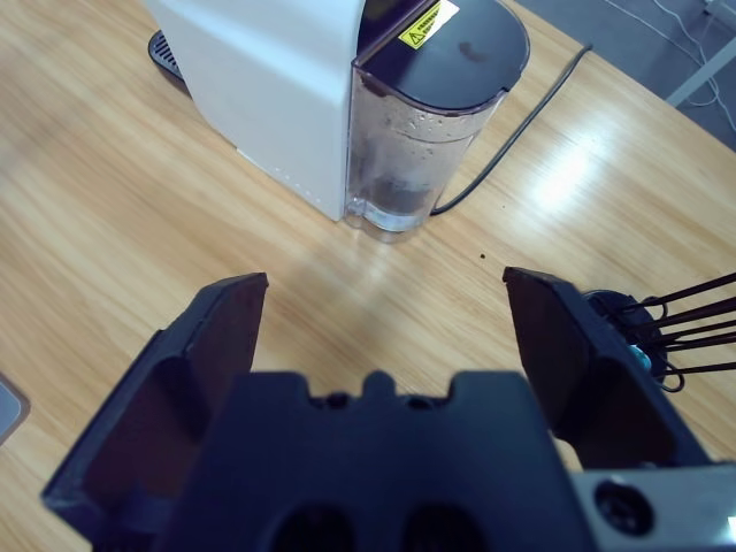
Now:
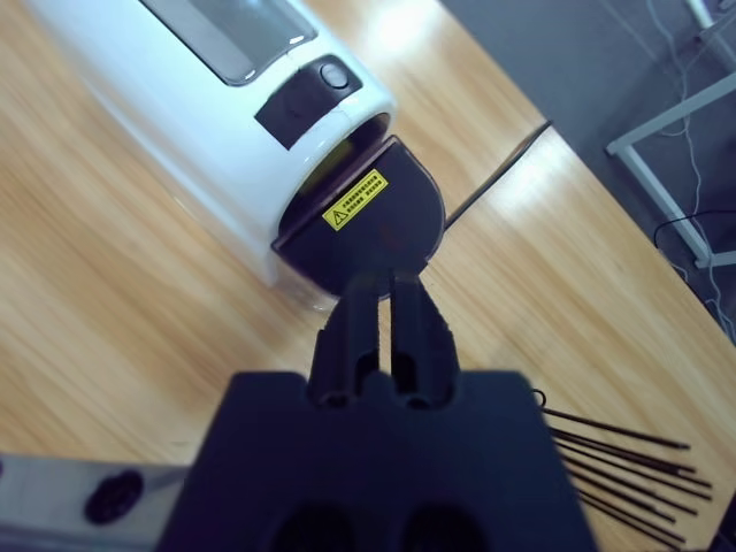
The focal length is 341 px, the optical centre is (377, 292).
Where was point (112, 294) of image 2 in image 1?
[185, 241]
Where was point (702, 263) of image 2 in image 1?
out of view
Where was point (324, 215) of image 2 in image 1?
[401, 37]
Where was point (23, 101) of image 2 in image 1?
[94, 87]
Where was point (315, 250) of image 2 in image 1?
[397, 66]
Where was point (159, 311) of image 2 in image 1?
[231, 252]
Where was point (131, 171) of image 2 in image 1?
[195, 132]
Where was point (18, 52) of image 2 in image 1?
[87, 50]
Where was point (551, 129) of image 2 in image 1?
[593, 54]
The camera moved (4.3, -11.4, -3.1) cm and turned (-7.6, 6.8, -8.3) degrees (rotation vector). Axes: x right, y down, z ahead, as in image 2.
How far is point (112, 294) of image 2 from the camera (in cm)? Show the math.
Match in image 1: (185, 241)
Lens distortion: small
Without the rotation = (185, 241) rotated by (7.6, -6.8, 8.3) degrees = (133, 154)
Shift in y = 154 − 294 = -140 px
Pixels from centre = 154 − 292 = -138 px
Depth = (focal length × move down − pixels from centre × move ahead) / shift = (341 × (-11.4) − (-138) × (-3.1)) / (-140) = (-3887.4 − 427.8) / (-140) = -4315.2 / (-140) = 30.8 cm
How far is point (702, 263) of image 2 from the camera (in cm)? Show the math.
Match in image 1: out of view, so can't triangulate
Depth ≈ 158.0 cm
